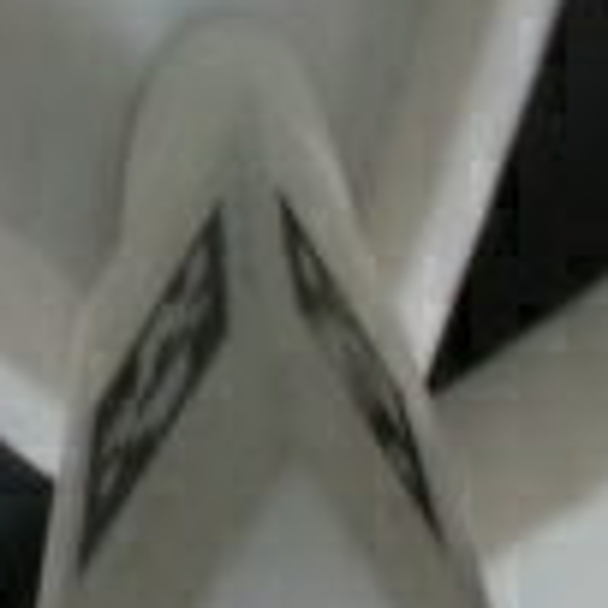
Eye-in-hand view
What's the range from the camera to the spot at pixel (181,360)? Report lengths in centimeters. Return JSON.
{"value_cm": 7.6}
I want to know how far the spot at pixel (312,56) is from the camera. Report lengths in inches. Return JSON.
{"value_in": 5.9}
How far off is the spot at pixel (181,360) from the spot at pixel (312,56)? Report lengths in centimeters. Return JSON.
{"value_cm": 8.0}
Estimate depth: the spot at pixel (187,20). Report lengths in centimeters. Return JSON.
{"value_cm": 14.7}
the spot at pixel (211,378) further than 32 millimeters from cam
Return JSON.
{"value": true}
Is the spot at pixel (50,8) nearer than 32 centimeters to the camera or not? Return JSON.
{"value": true}
